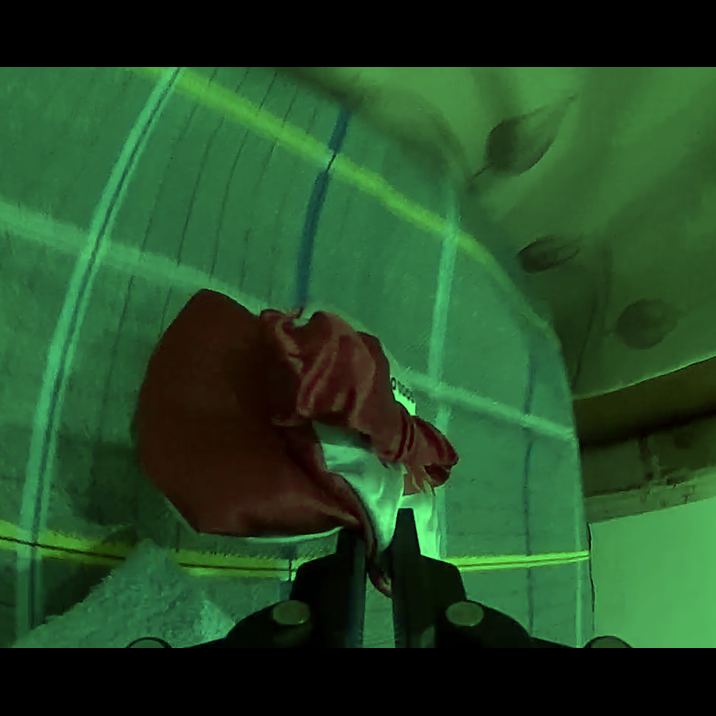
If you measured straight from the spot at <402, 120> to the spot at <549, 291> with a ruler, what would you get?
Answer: Close to 12.2 in.
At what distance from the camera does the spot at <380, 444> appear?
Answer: 4.1 in from the camera.
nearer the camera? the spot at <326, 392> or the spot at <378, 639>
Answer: The spot at <326, 392> is nearer.
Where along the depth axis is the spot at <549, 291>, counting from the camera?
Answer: Approximately 20.3 in.
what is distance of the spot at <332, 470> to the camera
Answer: Roughly 4.0 in from the viewpoint.
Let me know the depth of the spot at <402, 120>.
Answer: About 11.4 in.
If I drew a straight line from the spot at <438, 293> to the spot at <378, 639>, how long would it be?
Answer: It's about 8.0 in.
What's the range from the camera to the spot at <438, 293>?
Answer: 11.5 in or so.
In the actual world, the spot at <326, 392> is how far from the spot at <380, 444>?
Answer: That's roughly 0.7 in.
